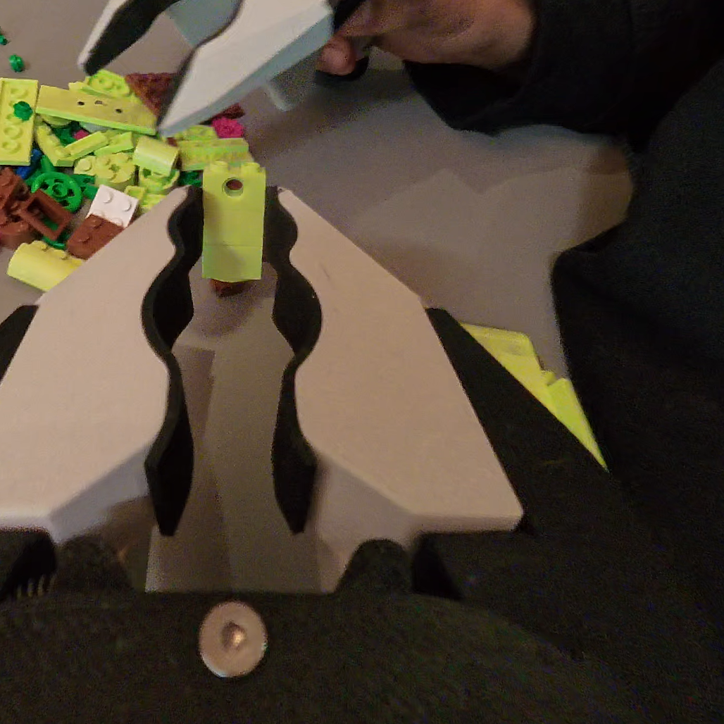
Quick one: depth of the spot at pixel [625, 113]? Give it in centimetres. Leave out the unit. 33.4
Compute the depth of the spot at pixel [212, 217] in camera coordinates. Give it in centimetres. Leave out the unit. 13.5
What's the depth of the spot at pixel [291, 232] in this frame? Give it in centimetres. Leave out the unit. 11.4
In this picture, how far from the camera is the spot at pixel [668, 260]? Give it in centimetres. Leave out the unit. 23.3
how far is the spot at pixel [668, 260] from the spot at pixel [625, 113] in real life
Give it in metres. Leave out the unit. 0.147
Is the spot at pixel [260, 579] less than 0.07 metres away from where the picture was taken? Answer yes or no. No
